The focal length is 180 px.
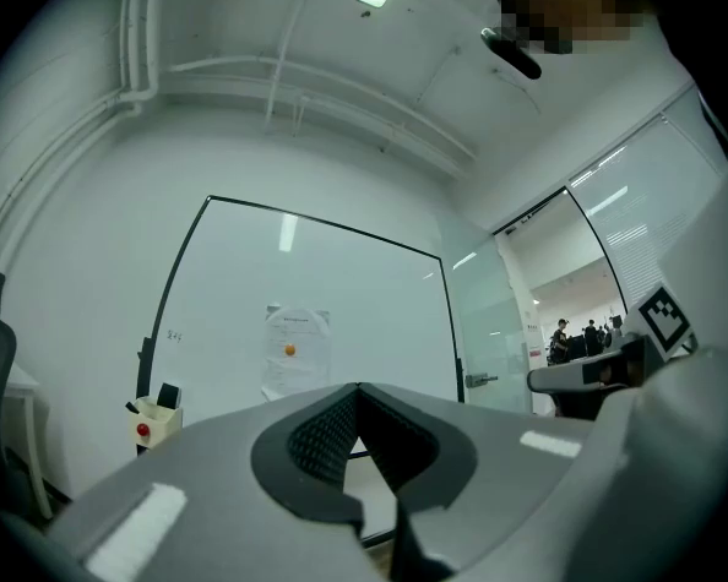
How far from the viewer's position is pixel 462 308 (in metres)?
1.053

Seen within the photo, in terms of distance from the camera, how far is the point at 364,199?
145.6 centimetres

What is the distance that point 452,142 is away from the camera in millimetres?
1741

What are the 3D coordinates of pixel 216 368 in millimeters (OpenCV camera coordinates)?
(-412, 213, 409)

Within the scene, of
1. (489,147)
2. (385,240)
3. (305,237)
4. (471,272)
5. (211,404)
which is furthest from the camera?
(489,147)

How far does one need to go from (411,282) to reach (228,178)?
1.344m

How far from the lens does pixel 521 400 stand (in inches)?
39.86

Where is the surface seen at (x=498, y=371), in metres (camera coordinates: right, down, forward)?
(0.882, 0.525, 0.996)

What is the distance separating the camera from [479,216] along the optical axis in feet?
6.263

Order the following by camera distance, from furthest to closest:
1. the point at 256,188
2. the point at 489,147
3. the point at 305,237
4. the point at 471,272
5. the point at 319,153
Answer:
1. the point at 489,147
2. the point at 319,153
3. the point at 471,272
4. the point at 256,188
5. the point at 305,237

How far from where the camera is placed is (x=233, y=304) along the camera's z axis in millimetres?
491

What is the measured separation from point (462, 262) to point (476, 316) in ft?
1.287

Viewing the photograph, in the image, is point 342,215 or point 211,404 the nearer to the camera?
point 211,404

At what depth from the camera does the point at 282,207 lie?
1.075 metres

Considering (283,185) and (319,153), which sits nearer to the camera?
(283,185)

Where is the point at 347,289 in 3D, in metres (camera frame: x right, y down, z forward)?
(-0.062, -0.005, 0.685)

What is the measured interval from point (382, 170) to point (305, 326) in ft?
6.226

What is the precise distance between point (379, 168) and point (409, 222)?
745 millimetres

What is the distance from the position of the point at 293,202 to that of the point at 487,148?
7.988ft

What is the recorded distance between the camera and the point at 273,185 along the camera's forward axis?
110.6 cm

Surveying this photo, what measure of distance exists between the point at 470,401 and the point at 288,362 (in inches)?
37.28

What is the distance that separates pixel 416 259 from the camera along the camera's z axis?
0.929 meters

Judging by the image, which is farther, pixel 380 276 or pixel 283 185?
pixel 283 185
